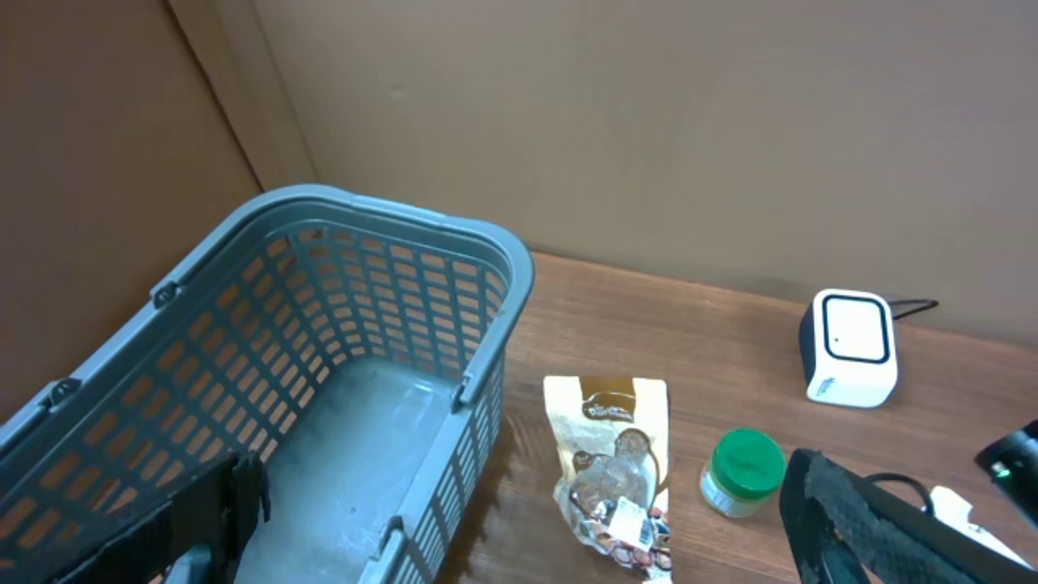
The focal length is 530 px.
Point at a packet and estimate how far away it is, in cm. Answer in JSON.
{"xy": [607, 411], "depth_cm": 61.4}
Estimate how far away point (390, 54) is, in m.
0.677
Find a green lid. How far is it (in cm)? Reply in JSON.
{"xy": [748, 461], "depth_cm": 51.9}
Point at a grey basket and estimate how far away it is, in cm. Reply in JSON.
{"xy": [308, 351], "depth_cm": 61.9}
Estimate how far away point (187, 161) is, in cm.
64.6
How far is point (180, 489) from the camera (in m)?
0.077
